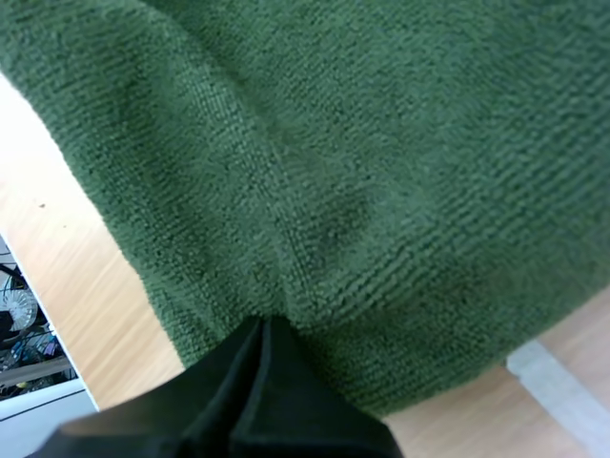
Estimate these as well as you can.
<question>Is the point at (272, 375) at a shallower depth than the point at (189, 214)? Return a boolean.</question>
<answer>True</answer>
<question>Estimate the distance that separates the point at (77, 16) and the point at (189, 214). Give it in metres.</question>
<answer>Around 0.070 metres, point to point.</answer>
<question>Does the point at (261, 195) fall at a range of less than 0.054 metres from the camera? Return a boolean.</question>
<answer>False</answer>
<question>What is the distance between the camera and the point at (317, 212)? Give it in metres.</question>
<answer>Somewhere near 0.100 metres.</answer>
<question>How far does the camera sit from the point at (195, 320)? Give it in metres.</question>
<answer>Its depth is about 0.116 metres.</answer>
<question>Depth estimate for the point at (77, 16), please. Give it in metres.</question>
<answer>The point at (77, 16) sits about 0.113 metres away.</answer>
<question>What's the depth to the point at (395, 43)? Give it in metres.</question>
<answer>Somewhere near 0.098 metres.</answer>
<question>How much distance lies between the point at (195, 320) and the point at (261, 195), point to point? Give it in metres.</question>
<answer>Around 0.045 metres.</answer>
